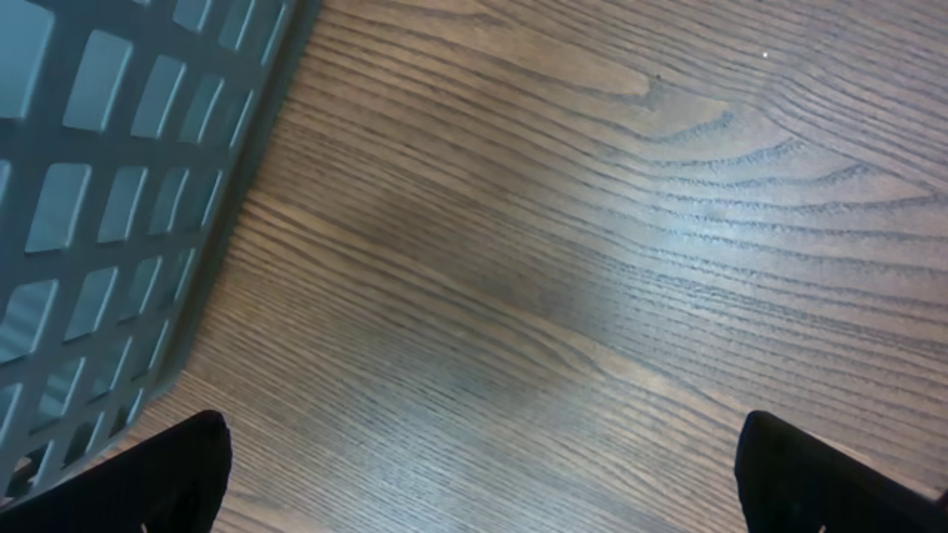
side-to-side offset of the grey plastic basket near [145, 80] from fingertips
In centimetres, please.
Best guess: 9.8 centimetres left.
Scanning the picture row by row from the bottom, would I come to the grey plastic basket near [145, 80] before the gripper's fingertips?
No.
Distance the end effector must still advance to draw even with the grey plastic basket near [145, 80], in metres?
0.082 metres along the approach axis.
